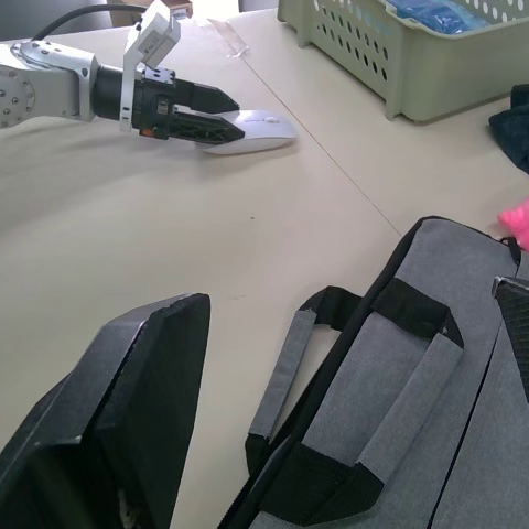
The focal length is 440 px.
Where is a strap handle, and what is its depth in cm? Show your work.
Position in the image: (332, 305)
Endpoints: (244, 445), (340, 287)
Span in pixels = √((340 - 244)² + (445 - 287)²) = 185 px
True span ≈ 13.6 cm
Depth = focal length · true span / span in pixels = 440 · 13.6 / 185 = 32.3 cm
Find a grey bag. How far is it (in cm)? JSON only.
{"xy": [410, 432], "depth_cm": 23.8}
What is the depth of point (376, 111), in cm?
54.4
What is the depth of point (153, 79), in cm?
38.4
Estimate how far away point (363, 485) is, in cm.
21.8
